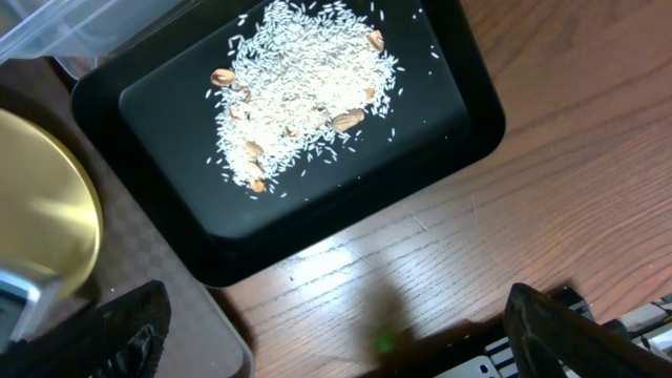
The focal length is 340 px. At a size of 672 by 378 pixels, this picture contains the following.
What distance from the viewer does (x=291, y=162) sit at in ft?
0.952

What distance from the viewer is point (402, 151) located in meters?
0.289

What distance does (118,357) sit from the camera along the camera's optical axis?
79 mm

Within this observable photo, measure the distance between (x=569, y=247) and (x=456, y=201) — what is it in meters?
0.124

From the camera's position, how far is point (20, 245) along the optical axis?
309 millimetres

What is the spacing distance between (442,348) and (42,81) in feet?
1.437

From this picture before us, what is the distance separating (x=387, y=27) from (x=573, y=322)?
0.794 ft

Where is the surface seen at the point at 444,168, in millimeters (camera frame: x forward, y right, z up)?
(270, 88, 15)

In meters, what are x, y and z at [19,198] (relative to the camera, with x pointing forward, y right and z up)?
(0.296, -0.275, -0.010)

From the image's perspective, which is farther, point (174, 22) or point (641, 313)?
point (641, 313)

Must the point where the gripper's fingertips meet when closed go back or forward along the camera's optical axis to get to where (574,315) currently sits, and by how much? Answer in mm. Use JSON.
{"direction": "back", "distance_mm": 21}

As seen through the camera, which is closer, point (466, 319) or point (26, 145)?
point (26, 145)

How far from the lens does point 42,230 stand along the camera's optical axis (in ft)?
1.001

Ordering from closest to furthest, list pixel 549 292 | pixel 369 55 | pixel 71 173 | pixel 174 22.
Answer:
pixel 174 22, pixel 369 55, pixel 71 173, pixel 549 292

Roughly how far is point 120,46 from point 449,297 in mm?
363

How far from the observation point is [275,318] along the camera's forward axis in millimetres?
341

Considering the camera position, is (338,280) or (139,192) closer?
(139,192)

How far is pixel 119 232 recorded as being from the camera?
30.8 centimetres

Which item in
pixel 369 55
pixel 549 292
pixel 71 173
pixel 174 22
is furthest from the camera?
pixel 549 292

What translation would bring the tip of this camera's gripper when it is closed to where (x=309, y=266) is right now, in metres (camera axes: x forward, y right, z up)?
(0.230, -0.022, -0.040)

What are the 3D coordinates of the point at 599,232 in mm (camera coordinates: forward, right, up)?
(317, 250, -43)

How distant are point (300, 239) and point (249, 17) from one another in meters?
0.181

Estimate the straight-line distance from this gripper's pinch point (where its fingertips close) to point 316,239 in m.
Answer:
0.184

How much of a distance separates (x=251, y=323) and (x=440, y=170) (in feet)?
0.778

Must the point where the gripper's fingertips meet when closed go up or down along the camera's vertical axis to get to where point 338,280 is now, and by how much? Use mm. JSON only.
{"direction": "down", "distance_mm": 56}

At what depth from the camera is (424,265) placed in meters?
0.326

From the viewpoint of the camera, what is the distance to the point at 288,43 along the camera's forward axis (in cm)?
26.2
